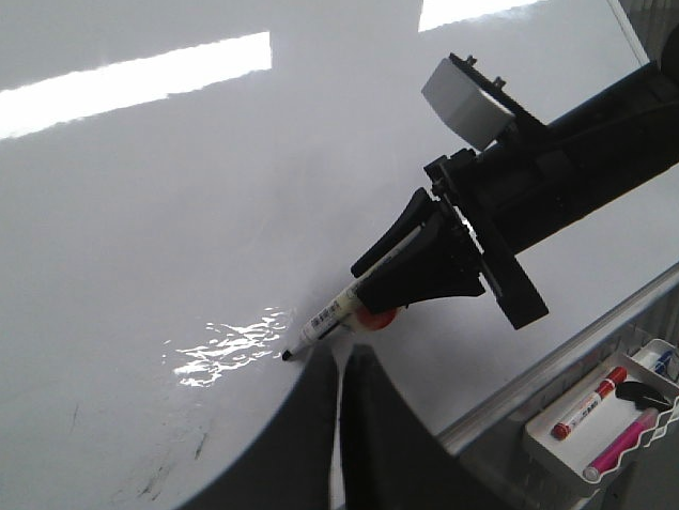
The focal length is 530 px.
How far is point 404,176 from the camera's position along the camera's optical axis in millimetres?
423

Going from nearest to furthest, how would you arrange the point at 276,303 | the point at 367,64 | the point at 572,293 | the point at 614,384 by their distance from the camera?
the point at 276,303 < the point at 367,64 < the point at 572,293 < the point at 614,384

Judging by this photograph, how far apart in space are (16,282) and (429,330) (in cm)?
27.3

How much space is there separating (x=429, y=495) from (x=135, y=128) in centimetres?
31.8

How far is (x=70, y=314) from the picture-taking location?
0.29m

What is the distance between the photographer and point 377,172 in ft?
1.35

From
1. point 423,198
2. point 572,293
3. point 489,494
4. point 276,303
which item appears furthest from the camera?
point 572,293

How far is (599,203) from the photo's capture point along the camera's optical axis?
0.883ft

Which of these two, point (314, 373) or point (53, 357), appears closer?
point (314, 373)

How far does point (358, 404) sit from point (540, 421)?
22.00 inches

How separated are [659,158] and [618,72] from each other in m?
0.41

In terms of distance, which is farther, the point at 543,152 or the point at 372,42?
the point at 372,42

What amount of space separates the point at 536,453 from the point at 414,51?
16.69 inches

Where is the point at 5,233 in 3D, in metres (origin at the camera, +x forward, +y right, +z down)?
(0.286, -0.179, -0.012)

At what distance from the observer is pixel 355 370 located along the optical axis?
9.9 cm

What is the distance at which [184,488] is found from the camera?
0.31 meters

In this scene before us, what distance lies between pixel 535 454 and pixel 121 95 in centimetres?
51.7

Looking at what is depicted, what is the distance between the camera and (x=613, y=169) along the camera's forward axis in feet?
0.85

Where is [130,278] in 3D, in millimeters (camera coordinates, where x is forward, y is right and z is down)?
(311, -122, 14)

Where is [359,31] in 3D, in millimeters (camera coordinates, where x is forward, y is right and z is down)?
(431, 17, -185)

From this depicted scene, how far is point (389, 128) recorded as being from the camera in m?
0.43

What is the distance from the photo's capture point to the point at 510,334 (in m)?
0.44

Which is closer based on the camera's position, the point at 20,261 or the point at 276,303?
the point at 20,261
